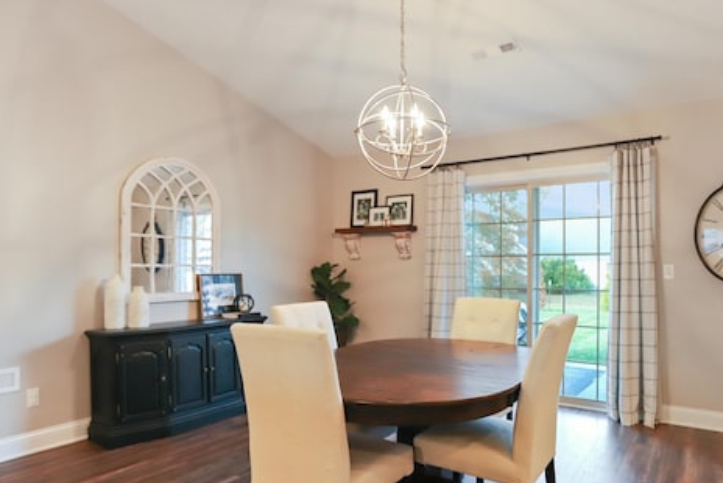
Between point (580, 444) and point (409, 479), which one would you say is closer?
point (409, 479)

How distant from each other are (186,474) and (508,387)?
6.56 feet

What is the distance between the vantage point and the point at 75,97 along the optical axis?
3545 mm

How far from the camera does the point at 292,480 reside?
5.88 ft

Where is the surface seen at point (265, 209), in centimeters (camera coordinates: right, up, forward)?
(-94, 31, 492)

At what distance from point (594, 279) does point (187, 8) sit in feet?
12.6

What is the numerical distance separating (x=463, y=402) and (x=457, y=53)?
8.93 feet

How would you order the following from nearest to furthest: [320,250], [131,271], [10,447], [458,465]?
1. [458,465]
2. [10,447]
3. [131,271]
4. [320,250]

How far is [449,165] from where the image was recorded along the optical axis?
4835 millimetres

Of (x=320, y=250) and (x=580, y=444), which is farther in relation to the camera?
(x=320, y=250)

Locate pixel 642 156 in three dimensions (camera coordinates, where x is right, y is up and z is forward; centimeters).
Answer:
(217, 65, 389)

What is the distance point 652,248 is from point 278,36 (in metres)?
3.26

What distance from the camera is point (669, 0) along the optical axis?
9.43 ft

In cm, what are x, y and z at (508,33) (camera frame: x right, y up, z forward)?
(97, 137, 337)

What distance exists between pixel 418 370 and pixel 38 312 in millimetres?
2598

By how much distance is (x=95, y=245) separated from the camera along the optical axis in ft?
11.8

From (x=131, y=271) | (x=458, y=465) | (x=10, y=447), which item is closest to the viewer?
(x=458, y=465)

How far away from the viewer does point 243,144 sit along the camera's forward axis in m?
4.71

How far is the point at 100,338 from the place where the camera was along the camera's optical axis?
3.39 meters

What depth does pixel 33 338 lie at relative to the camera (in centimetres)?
326

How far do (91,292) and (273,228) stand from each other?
185cm

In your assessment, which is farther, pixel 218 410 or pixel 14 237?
pixel 218 410

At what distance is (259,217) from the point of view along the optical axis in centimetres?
484
